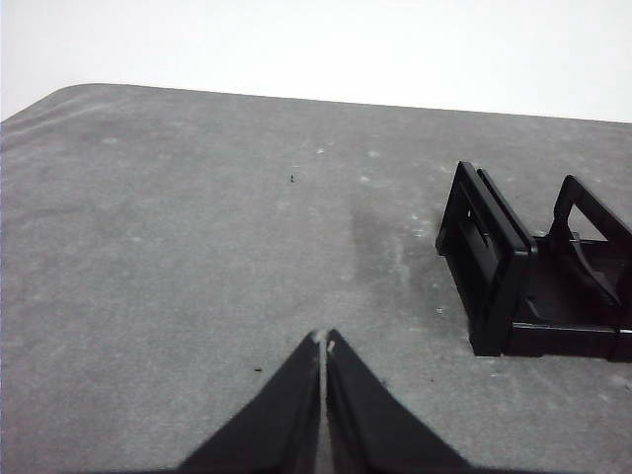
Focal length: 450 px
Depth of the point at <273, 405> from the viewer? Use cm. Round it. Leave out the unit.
8
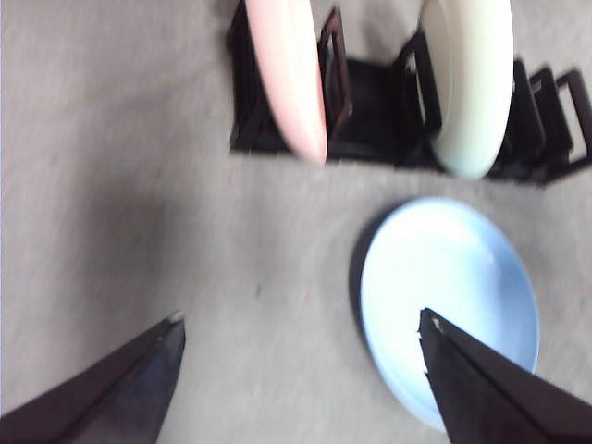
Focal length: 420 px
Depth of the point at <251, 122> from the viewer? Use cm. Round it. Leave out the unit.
32
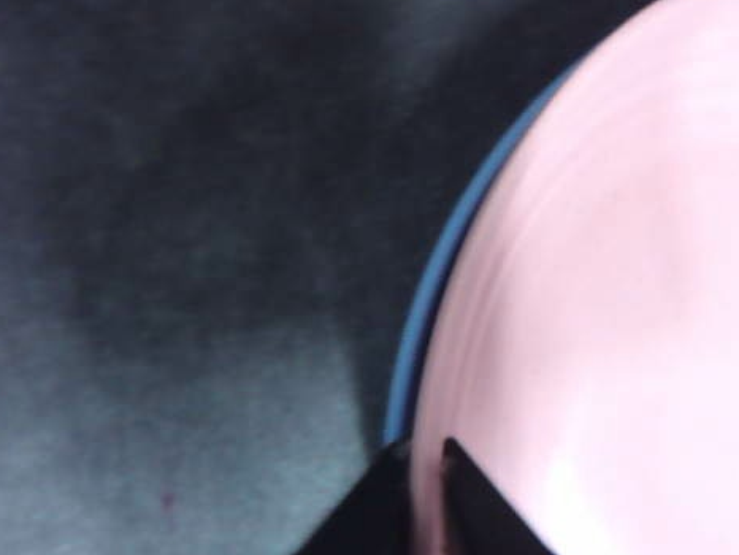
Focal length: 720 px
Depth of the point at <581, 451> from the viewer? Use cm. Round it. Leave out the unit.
16
